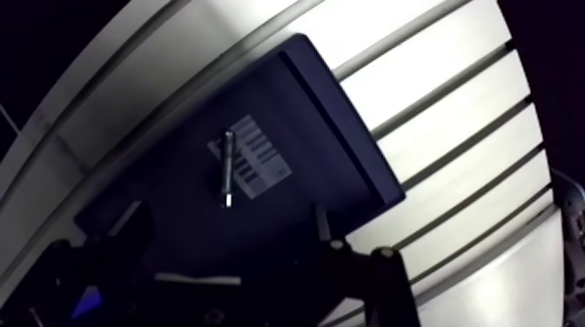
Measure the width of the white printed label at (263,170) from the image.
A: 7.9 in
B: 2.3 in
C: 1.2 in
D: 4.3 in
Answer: C
